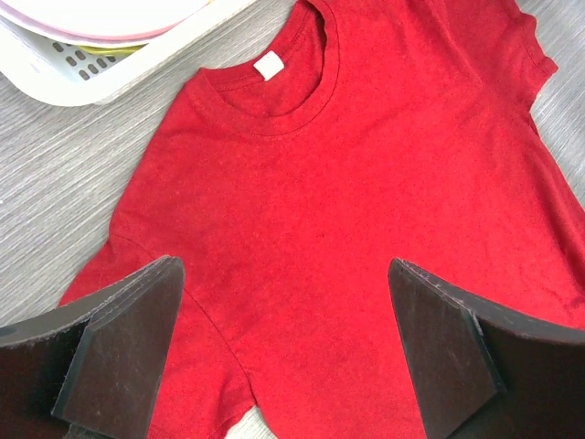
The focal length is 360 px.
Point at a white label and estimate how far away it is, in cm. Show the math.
Position in the image: (270, 64)
Endpoints: (260, 73), (279, 57)
Span in the image = sqrt((279 - 260)^2 + (73 - 57)^2) = 25 px
Real span: about 2.7 cm
Depth = focal length * real span / span in the image = 360 * 2.7 / 25 = 38.9 cm
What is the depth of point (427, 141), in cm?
42.2
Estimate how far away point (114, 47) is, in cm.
27.3
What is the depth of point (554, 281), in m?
0.457
